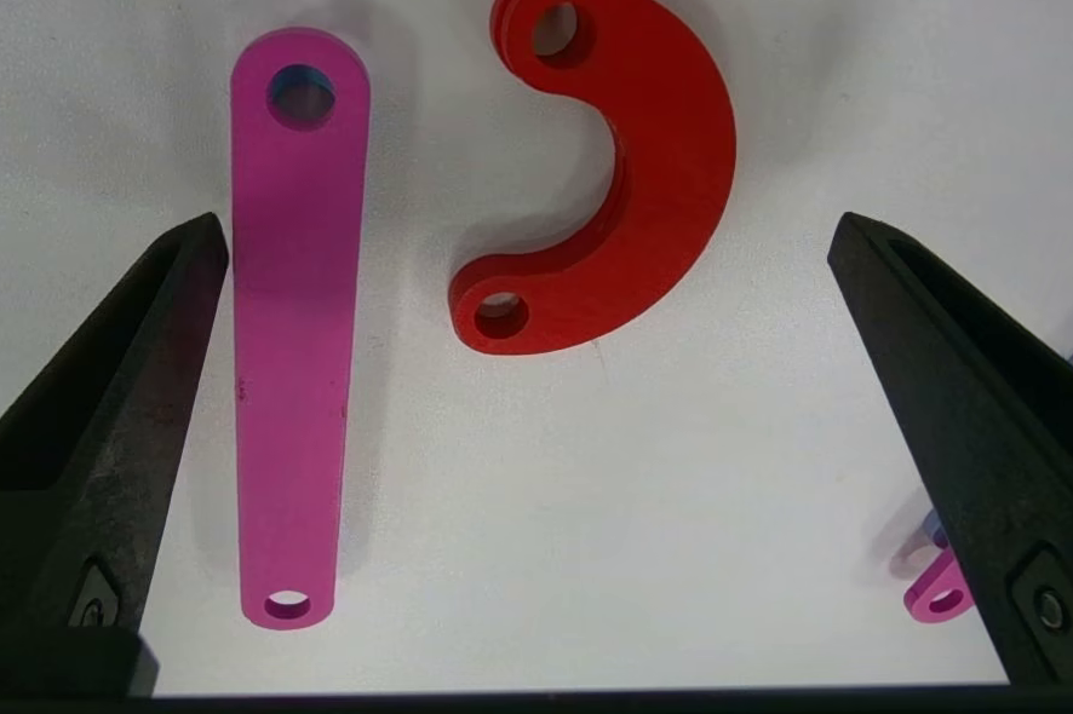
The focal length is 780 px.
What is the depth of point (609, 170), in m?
0.136
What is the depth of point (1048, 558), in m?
0.076
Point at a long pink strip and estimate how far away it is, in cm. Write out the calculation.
Position in the image: (294, 328)
Endpoints: (234, 328), (354, 328)
Apparent span = 354 - 234 = 120 px
Physical span ≈ 2.0 cm
Distance from the camera = focal length × physical span / apparent span = 780 × 2.0 / 120 = 13.0 cm
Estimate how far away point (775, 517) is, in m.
0.193
